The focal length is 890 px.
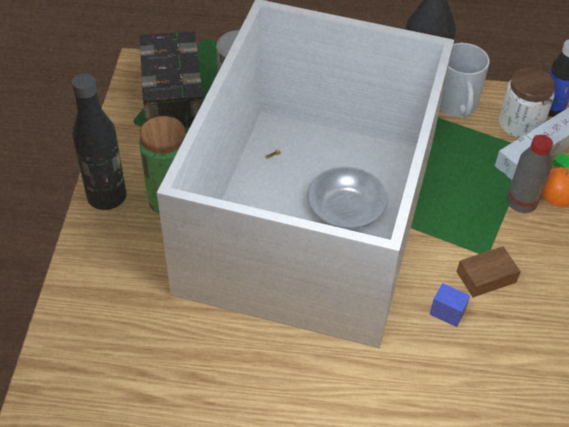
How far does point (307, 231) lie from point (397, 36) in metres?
0.389

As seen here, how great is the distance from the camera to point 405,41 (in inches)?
51.04

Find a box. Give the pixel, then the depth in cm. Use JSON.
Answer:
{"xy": [555, 128], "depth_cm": 143.2}

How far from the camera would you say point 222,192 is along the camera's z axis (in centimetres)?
135.6

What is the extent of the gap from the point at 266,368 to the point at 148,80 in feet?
1.724

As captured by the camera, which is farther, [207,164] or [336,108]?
[336,108]

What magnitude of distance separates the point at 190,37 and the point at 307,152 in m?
0.288

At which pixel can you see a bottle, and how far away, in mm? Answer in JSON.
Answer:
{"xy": [531, 175], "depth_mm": 1301}

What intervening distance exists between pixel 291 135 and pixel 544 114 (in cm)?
41.2

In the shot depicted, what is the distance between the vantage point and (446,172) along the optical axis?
1.416 meters

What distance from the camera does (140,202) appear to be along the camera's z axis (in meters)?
1.363

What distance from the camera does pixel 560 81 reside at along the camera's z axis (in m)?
1.444

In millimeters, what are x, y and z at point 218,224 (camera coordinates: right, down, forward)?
(-81, 13, 1098)

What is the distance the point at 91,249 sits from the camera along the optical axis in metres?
1.305

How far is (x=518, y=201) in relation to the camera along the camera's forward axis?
1349 millimetres

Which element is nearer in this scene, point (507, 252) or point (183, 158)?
point (183, 158)

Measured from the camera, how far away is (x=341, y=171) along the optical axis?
137.8 centimetres

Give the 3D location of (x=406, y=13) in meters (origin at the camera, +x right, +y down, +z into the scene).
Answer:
(0.377, -0.621, 2.753)

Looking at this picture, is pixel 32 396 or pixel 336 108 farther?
pixel 336 108
